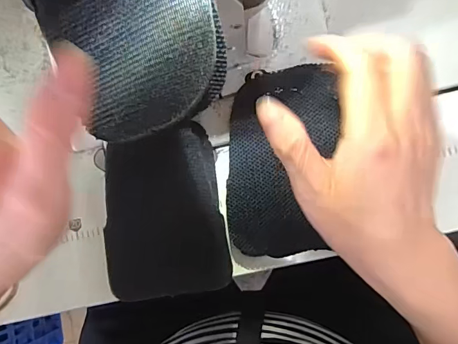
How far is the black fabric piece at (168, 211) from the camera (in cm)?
34.5
